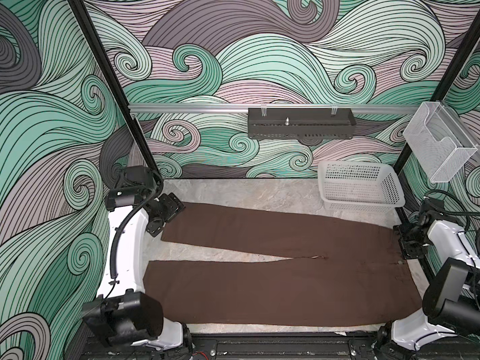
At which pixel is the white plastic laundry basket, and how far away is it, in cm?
(344, 187), 121.6 cm
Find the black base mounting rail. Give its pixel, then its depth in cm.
(361, 347), 75.3 cm
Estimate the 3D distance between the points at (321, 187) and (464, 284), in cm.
67.7
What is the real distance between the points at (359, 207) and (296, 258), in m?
0.363
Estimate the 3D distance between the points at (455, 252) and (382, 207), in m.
0.566
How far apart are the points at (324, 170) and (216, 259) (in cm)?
66.7
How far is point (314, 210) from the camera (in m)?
1.122
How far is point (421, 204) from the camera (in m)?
0.757
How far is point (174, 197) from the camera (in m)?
0.723
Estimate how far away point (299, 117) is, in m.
0.987
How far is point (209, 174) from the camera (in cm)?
127.2
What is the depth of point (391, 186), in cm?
112.4
